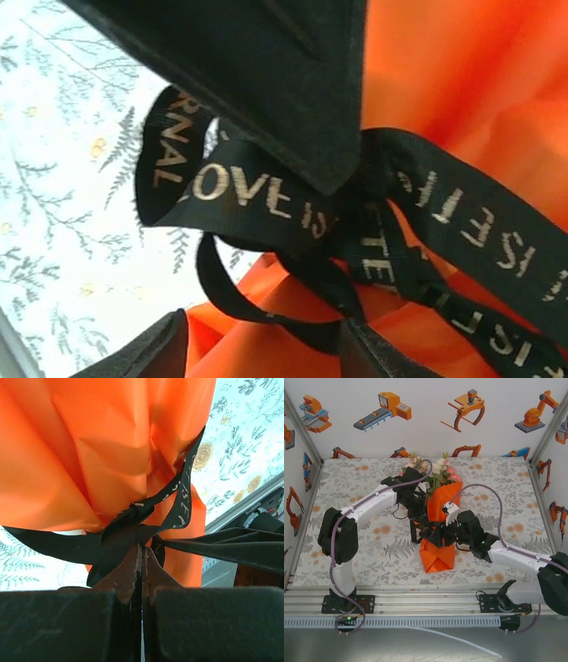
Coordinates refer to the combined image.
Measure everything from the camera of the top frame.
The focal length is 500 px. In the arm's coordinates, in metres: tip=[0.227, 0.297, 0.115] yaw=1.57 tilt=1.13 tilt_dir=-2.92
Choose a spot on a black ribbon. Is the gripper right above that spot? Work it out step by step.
Black ribbon: at (469, 233)
Going straight down, the gripper lands at: (278, 329)
Offset right in the image ≈ 0.059 m
Offset up in the image ≈ 0.024 m
Image right, in the arm's axes = (cos(yaw), sin(yaw)) = (cos(1.57), sin(1.57)) = (0.001, 1.000)
Image up, in the arm's axes = (-sin(yaw), cos(yaw)) = (-1.000, 0.001)
Move = offset right * image right + offset up * image up = 0.059 * (0.001, 1.000) + 0.024 * (-1.000, 0.001) = (-0.024, 0.059) m
Target = tip + move = (0.227, 0.297) + (-0.024, 0.059) = (0.203, 0.356) m
Length of the move = sqrt((-0.024)^2 + 0.059^2) = 0.064 m
Lined up (within 0.02 m)? 0.064 >= 0.02, so no
